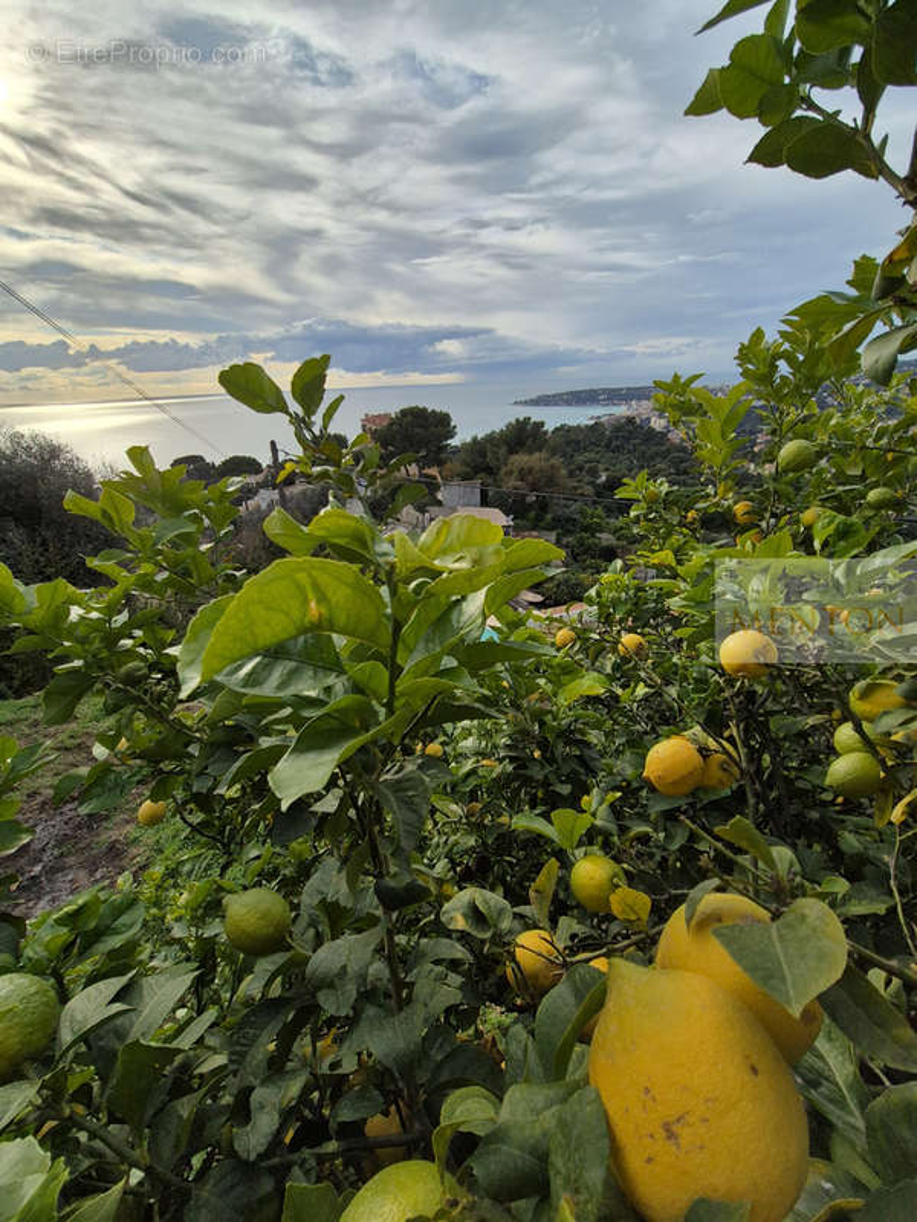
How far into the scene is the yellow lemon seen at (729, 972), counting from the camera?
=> 10.3 in
